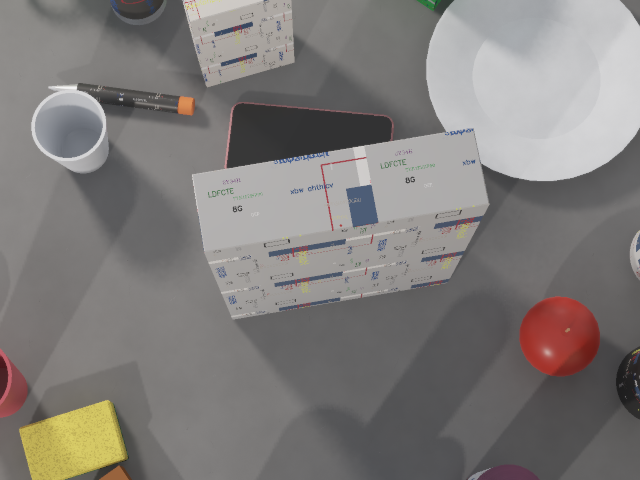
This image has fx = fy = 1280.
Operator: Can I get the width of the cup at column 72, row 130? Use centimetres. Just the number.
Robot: 7.8
